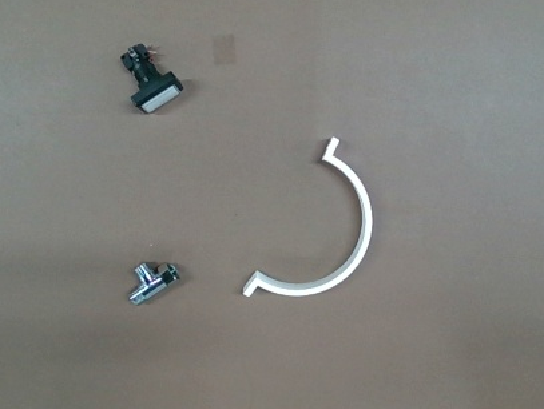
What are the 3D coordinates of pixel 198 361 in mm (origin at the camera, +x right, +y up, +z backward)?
(-84, -180, -581)

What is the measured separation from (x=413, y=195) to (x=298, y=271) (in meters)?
0.151

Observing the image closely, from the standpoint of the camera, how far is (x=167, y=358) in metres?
0.581

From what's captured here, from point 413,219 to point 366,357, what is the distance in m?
0.166

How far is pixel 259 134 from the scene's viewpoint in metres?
0.563

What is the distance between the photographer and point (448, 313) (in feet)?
1.902

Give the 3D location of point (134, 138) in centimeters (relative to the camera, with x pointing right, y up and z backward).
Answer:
(-14.7, 7.0, -56.2)

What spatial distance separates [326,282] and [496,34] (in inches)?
12.50

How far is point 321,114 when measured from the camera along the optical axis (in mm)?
562

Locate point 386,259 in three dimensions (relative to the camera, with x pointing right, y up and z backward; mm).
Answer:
(128, -62, -574)

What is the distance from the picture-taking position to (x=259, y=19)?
55.4cm

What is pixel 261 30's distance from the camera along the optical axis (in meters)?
0.555

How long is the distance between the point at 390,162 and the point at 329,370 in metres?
0.246

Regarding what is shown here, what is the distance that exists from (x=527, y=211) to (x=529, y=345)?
0.155 m

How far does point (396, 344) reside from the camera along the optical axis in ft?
1.909

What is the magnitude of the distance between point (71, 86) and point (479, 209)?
0.459 metres

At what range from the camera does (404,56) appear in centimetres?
55.8

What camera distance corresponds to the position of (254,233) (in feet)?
1.873
